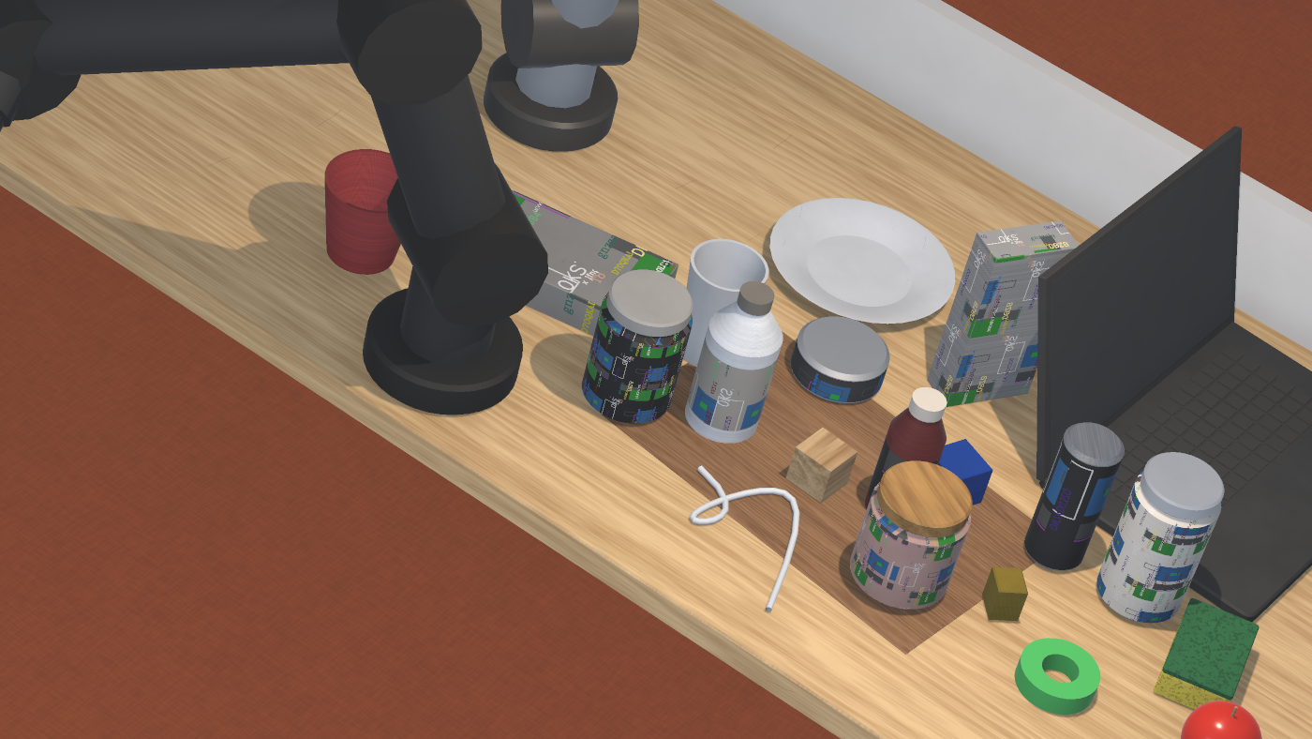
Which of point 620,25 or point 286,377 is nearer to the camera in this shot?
point 620,25

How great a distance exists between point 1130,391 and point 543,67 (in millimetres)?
623

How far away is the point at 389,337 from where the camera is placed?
3115 millimetres

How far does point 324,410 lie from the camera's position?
4.099 m

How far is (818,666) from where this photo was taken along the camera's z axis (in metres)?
2.974

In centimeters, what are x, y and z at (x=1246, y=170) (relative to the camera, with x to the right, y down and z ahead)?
(78.5, -26.5, 480.0)

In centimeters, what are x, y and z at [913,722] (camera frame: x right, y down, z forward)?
(21.0, 28.8, 294.8)

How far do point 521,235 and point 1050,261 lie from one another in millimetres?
485

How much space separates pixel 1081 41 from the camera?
494.4 centimetres

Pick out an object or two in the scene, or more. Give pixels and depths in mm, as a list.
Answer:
- sponge (1206, 656): 3028 mm
- block (1005, 594): 3033 mm

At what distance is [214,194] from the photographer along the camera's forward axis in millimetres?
3263

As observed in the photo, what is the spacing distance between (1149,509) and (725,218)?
57.0cm

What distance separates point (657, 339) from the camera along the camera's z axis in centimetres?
308.0

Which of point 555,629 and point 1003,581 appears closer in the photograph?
point 1003,581

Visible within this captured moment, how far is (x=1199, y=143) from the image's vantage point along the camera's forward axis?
482.4cm

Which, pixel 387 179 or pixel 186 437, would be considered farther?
pixel 186 437

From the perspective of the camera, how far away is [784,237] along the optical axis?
3.358 meters

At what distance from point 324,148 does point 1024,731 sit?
874 mm
